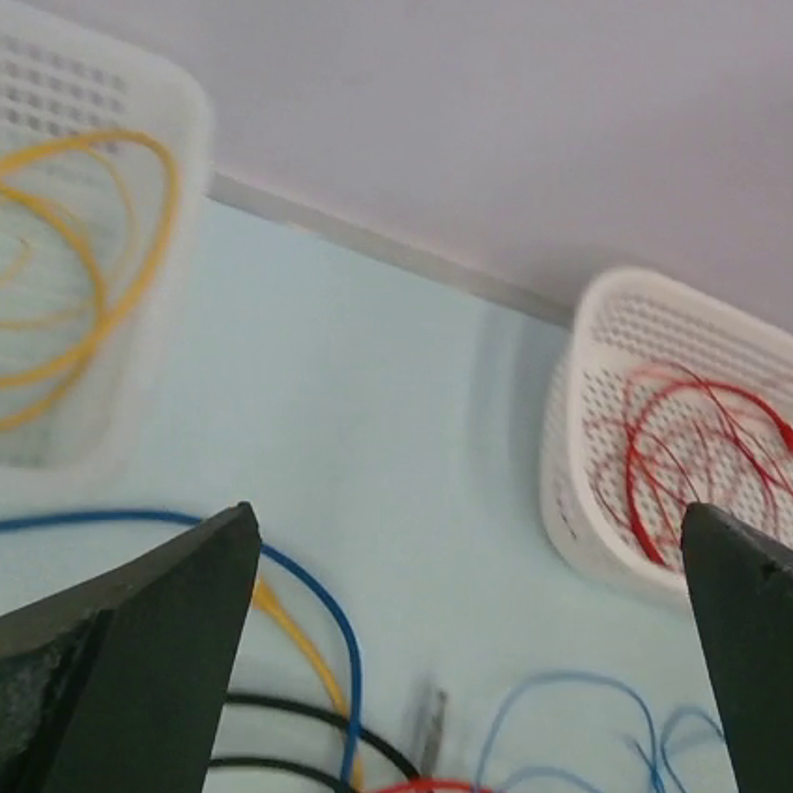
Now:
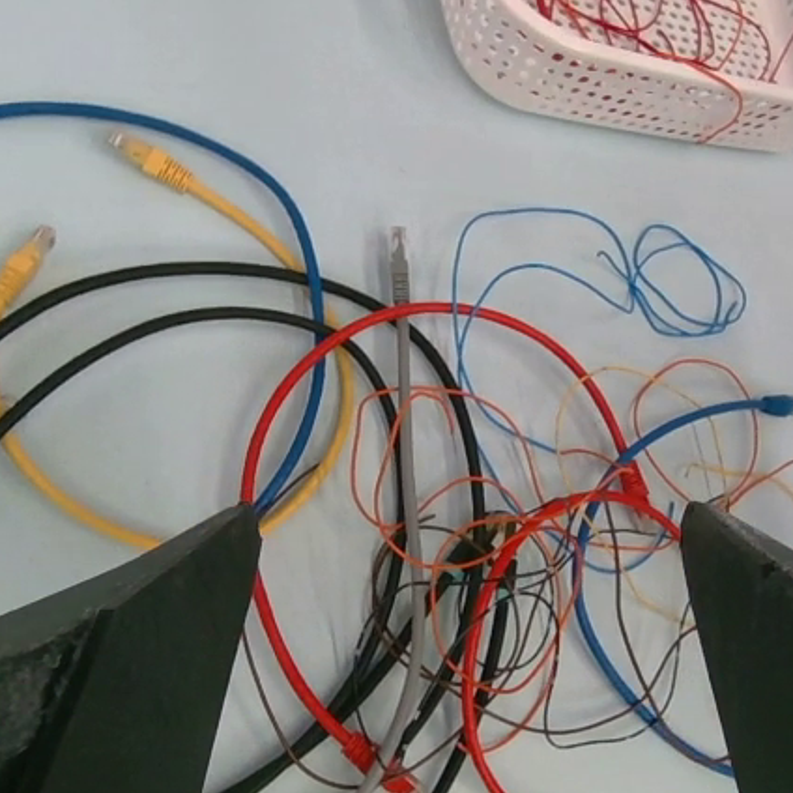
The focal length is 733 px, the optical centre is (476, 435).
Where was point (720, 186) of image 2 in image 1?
hidden
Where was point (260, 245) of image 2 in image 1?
[317, 680]
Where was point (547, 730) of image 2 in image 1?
out of view
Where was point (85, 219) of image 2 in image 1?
hidden
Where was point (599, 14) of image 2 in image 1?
[678, 488]
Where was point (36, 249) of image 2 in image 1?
hidden
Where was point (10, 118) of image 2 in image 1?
[141, 521]
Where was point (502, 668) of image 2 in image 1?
out of view
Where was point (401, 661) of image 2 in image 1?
out of view
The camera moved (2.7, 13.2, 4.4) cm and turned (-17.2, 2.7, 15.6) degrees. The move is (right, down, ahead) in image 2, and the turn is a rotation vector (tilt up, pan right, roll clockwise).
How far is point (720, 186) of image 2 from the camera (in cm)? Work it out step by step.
In image 1: hidden, so can't triangulate
Estimated depth ≈ 52.9 cm
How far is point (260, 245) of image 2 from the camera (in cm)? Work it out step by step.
In image 1: (317, 680)
Lens distortion: small
Without the rotation = (317, 680) rotated by (17.2, -2.7, -15.6) degrees = (331, 491)
Shift in y = 491 − 245 = 246 px
Pixels from centre = 491 − 435 = 56 px
Depth = (focal length × move down − pixels from centre × move ahead) / shift = (733 × 13.2 − 56 × 4.4) / 246 = (9675.6 − 246.4) / 246 = 9429.2 / 246 = 38.3 cm
